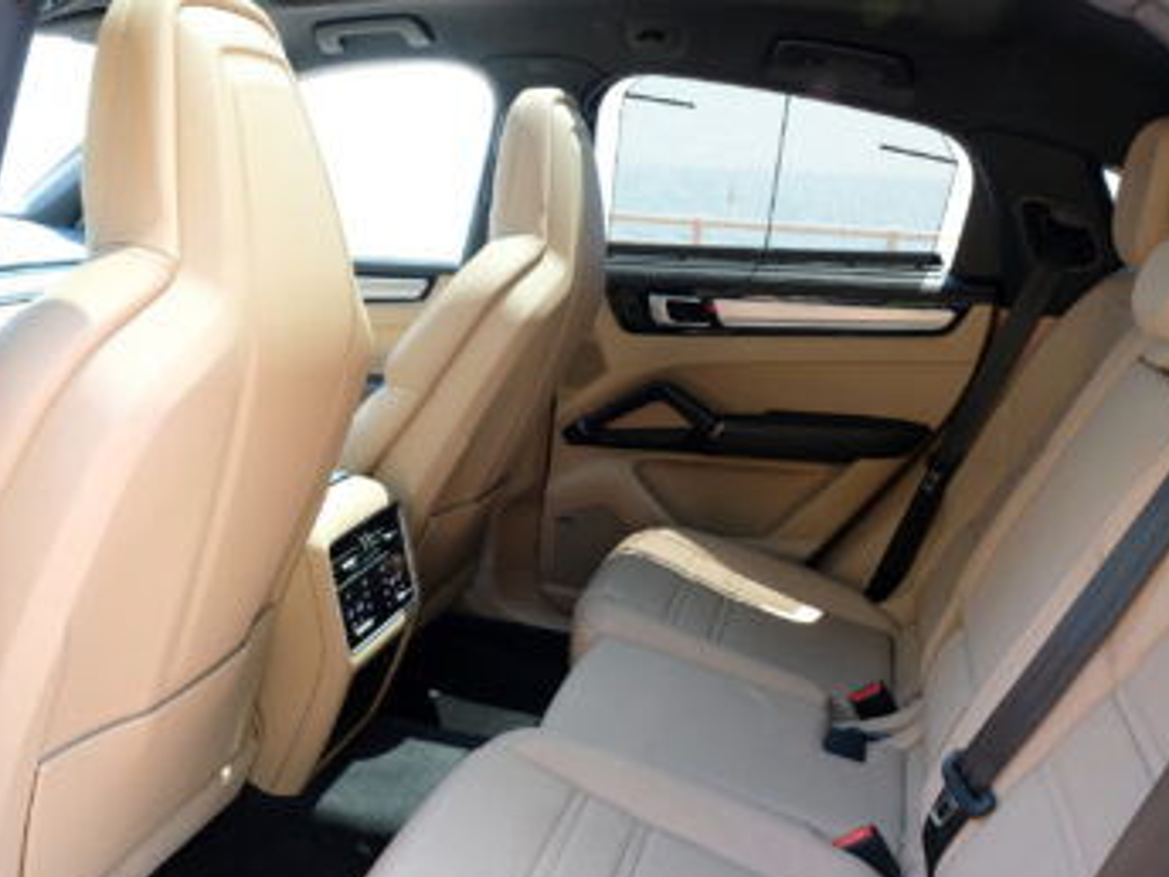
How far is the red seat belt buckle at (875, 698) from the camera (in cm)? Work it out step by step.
Opposite edges: (849, 709), (893, 693)
Physical size ~ 6.8 cm
Size in pixels = sqrt((893 - 849)**2 + (709 - 693)**2) = 47 px
Focal length ~ 1020 px
Distance = focal length * physical size / size in pixels = 1020 * 6.8 / 47 = 147.6 cm
